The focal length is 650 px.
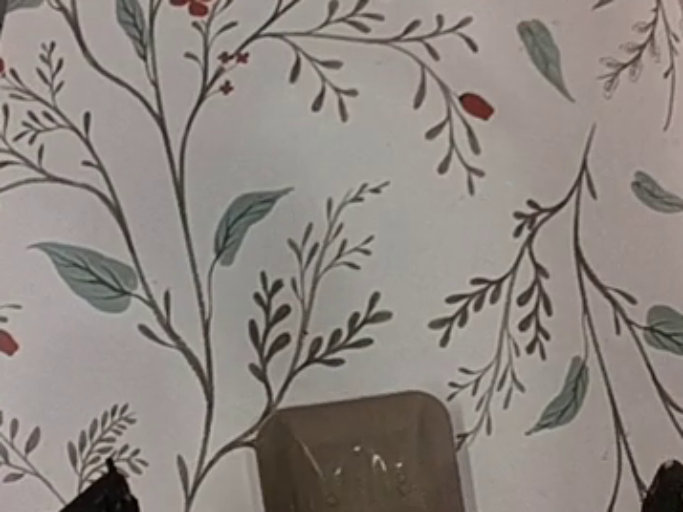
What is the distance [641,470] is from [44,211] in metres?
0.19

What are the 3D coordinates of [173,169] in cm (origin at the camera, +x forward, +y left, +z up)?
(18.1, 4.8, 2.4)

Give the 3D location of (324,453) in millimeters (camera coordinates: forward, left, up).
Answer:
(151, 4, -47)

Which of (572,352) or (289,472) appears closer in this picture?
(289,472)

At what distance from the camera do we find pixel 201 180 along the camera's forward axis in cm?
18.1

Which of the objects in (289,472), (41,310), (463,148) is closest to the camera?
(289,472)

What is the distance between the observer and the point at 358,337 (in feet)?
0.58

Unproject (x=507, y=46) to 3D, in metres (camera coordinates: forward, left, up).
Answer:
(0.199, -0.054, 0.067)

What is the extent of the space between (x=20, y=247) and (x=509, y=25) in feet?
0.55

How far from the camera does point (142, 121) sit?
183mm

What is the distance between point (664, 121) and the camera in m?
0.20

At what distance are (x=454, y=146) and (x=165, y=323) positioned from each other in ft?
0.32

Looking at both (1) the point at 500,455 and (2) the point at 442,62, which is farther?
(2) the point at 442,62

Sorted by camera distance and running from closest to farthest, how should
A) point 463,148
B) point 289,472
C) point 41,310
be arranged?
point 289,472 → point 41,310 → point 463,148

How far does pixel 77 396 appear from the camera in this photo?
0.17m

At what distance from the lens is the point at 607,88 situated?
0.20m

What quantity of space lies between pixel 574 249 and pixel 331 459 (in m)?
0.10

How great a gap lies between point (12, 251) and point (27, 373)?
0.04m

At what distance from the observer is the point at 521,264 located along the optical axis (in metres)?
0.18

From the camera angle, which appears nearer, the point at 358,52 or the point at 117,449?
the point at 117,449

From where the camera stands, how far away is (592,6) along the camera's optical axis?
20.6 centimetres

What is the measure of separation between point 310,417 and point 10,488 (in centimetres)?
8.9

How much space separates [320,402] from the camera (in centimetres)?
17.2
